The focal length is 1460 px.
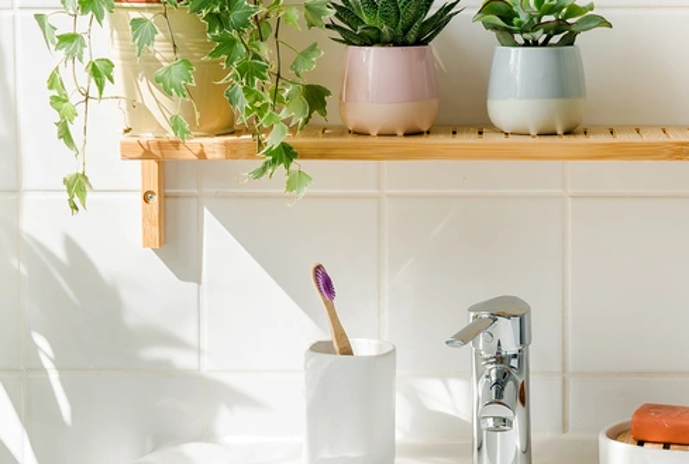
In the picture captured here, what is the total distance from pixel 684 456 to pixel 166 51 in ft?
1.89

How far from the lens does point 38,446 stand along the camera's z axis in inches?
57.1

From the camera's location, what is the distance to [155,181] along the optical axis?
1.39 m

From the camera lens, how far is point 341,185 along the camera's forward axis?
1409 millimetres

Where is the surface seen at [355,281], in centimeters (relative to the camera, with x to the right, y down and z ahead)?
(1, 5, 142)

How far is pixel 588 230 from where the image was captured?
4.58 ft

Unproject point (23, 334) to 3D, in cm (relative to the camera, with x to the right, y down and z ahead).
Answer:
(-32, 10, 144)

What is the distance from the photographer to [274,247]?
1.42 meters

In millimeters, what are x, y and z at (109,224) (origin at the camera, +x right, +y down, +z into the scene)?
(-229, -7, 1429)

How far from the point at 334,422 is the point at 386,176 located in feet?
0.81

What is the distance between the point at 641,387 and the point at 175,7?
57 cm

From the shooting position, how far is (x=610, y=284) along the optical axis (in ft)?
4.58

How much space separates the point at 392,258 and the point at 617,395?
10.0 inches

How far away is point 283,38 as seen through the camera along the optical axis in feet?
4.58

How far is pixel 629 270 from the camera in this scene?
1395mm

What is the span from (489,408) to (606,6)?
393 millimetres

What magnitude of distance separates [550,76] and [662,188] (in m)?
0.18

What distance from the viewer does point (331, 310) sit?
131cm
